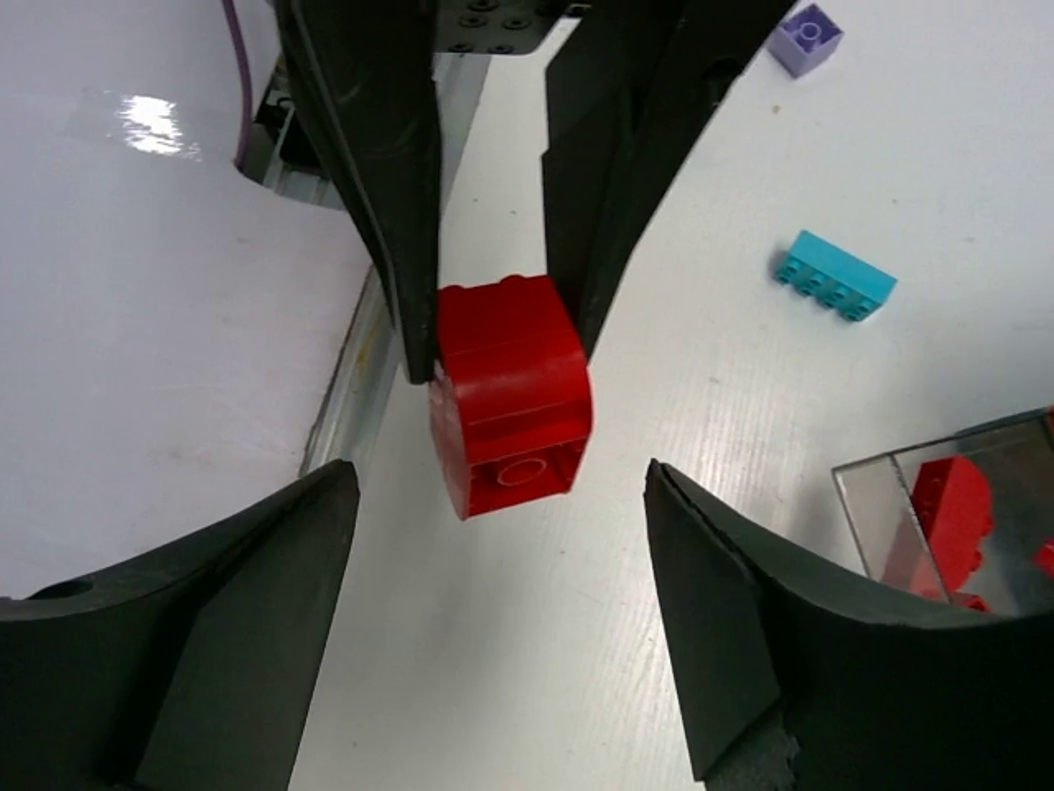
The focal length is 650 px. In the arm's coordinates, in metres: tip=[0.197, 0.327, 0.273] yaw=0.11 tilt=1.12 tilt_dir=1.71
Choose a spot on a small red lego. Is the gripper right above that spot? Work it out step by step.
Small red lego: at (511, 399)
Spot straight below the gripper: (506, 484)
Error right in the image ≈ 0.003 m
Error up in the image ≈ 0.017 m
Image right, in the arm's axes = (cos(yaw), sin(yaw)) = (cos(0.11), sin(0.11)) = (0.994, 0.110)
Image up, in the arm's axes = (-sin(yaw), cos(yaw)) = (-0.110, 0.994)
Move = error right × image right + error up × image up = 0.003 × (0.994, 0.110) + 0.017 × (-0.110, 0.994) = (0.001, 0.017) m
New position = tip + move = (0.197, 0.327) + (0.001, 0.017) = (0.198, 0.344) m
Length of the move = √(0.001² + 0.017²) = 0.017 m
Lined up (within 0.02 m)? 0.017 < 0.02, so yes
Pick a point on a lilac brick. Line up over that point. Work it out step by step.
Lilac brick: at (807, 40)
Spot straight below the gripper: (506, 484)
Error right in the image ≈ 0.181 m
Error up in the image ≈ 0.321 m
Image right, in the arm's axes = (cos(yaw), sin(yaw)) = (cos(0.11), sin(0.11)) = (0.994, 0.110)
Image up, in the arm's axes = (-sin(yaw), cos(yaw)) = (-0.110, 0.994)
Move = error right × image right + error up × image up = 0.181 × (0.994, 0.110) + 0.321 × (-0.110, 0.994) = (0.145, 0.339) m
New position = tip + move = (0.197, 0.327) + (0.145, 0.339) = (0.342, 0.666) m
Length of the move = √(0.145² + 0.339²) = 0.369 m
Already lined up (within 0.02 m)? 0.369 ≥ 0.02, so no
